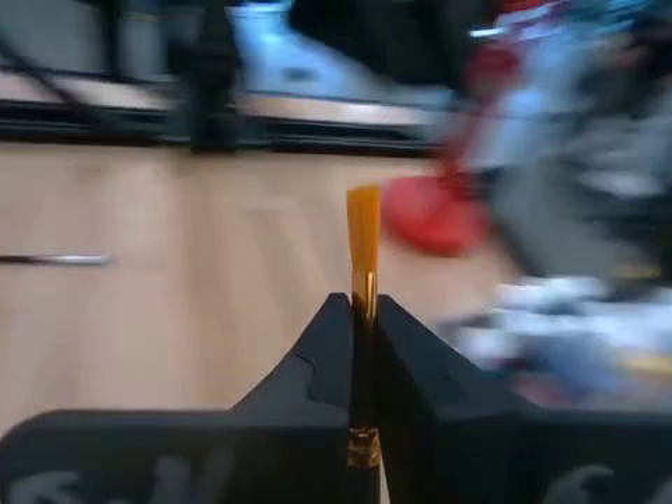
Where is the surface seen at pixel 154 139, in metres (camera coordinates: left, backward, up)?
(0.243, -0.598, 0.151)

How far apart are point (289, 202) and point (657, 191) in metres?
2.666

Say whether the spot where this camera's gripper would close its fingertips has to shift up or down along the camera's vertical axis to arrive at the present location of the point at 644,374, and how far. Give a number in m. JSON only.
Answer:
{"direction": "down", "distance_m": 0.066}

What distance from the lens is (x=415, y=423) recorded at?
0.068 m

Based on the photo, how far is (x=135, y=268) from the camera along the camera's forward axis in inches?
17.63

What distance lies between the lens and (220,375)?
38.6cm

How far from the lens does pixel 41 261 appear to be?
425 millimetres

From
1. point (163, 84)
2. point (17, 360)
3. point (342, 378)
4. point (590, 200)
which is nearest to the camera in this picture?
point (342, 378)

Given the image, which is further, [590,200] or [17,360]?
[590,200]

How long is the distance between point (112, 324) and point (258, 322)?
13.0 cm

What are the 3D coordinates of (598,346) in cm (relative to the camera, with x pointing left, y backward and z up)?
(-16.5, -28.9, -6.0)

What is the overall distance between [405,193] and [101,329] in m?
0.405

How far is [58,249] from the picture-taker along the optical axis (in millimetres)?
440

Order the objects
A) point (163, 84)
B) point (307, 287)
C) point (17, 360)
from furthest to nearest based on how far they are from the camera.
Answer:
point (163, 84) > point (307, 287) > point (17, 360)

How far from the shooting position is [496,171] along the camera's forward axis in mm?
731

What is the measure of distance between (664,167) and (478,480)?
3.131 metres

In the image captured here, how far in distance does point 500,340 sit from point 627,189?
272.7 cm

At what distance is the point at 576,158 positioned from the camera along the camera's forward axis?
113.86 inches

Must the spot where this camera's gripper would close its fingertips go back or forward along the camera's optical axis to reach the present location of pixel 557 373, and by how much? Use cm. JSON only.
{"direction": "forward", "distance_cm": 19.0}

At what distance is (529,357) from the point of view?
0.325 m

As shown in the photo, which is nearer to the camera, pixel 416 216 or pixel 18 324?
pixel 18 324

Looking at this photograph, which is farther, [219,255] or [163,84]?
[163,84]

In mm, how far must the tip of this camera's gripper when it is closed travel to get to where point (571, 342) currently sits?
246

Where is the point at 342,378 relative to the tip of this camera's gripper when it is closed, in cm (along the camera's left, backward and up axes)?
(0.6, 4.2, 0.0)

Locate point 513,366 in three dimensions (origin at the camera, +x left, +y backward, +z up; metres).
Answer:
(-0.132, -0.341, -0.085)

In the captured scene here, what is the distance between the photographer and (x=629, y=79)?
263.6 cm

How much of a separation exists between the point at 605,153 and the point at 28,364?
10.484ft
